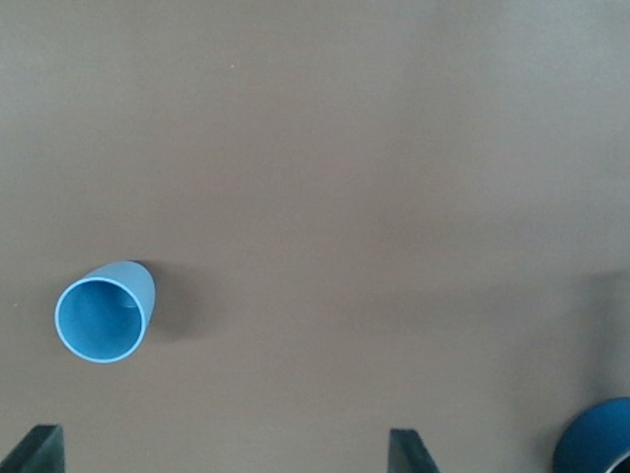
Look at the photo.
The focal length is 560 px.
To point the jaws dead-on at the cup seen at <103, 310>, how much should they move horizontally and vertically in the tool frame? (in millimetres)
148 mm to the left, then 54 mm down
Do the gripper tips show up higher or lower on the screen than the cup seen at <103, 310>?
lower
